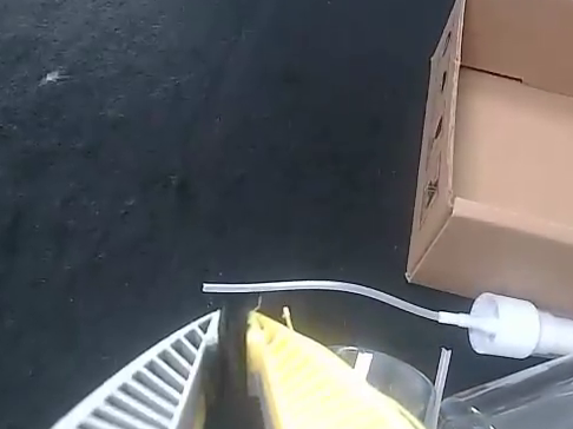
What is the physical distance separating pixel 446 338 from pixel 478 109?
5.36 inches

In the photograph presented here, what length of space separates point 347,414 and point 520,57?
26.0 centimetres

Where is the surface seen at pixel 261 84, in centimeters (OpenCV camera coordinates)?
(-1.4, -7.2, 29.7)

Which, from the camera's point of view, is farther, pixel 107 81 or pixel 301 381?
pixel 107 81

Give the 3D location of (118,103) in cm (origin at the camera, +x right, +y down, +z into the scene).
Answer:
(-8.8, -5.8, 28.1)

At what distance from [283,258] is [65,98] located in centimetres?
14.7

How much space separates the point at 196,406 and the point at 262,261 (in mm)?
127

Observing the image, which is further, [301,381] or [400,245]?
[400,245]

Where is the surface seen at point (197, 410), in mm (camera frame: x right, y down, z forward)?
(-18, 39, 106)

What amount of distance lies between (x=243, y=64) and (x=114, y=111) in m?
0.077

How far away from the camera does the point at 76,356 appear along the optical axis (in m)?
0.205

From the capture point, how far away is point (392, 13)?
13.68 inches

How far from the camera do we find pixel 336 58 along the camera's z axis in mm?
316

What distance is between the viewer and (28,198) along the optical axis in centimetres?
24.4

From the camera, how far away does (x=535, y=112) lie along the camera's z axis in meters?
0.295

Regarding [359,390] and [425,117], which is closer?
[359,390]

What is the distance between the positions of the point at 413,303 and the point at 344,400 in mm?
131

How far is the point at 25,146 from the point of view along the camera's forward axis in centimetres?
26.1

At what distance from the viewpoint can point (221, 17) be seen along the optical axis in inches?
12.93

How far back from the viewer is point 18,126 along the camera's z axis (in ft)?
0.878

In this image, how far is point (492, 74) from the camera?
1.007 ft
